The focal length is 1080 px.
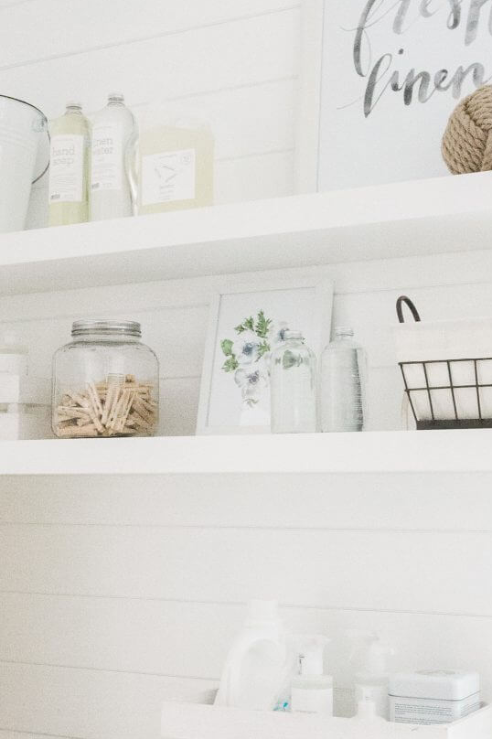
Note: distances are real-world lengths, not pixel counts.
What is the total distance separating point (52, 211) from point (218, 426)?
0.43 metres

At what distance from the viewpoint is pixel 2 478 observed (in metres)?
1.91

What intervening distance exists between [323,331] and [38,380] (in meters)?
0.47

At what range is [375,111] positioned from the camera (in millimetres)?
1609

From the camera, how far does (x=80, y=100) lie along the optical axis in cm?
192

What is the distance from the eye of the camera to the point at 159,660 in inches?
67.6

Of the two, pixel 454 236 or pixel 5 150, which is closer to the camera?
pixel 454 236

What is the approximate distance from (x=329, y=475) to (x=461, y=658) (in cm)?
32

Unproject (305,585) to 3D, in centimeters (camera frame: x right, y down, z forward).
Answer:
(9, 32, 162)

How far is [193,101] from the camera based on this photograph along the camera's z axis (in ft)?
5.90

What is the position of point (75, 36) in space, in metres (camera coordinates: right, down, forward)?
(-0.31, -0.60, 1.94)

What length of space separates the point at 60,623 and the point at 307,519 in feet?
1.60

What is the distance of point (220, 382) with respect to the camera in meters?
1.66

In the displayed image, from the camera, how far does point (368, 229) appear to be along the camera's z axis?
1.42 meters

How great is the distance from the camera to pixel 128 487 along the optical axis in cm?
179

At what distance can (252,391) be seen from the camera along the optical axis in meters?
1.63

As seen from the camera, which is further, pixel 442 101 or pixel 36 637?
pixel 36 637

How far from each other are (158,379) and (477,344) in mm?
586

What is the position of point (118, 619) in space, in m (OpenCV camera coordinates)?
(-0.21, 0.41, 1.77)

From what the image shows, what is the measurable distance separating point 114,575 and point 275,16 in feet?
3.12
